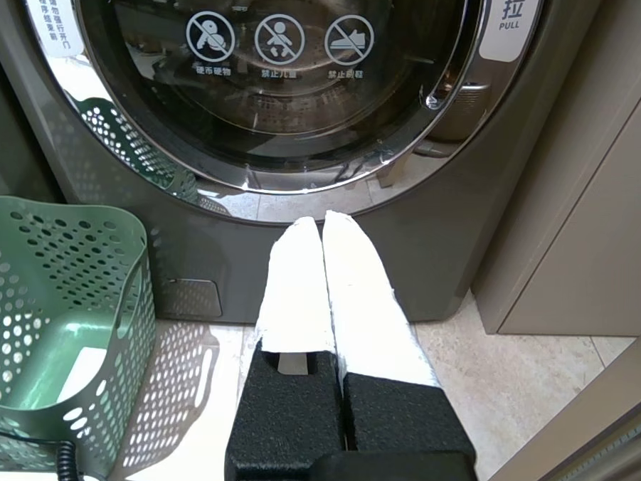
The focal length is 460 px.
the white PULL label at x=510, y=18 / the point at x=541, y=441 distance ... 46 cm
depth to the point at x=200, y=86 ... 52 cm
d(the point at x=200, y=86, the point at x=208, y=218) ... 21 cm
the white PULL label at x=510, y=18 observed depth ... 48 cm
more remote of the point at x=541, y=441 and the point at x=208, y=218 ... the point at x=208, y=218
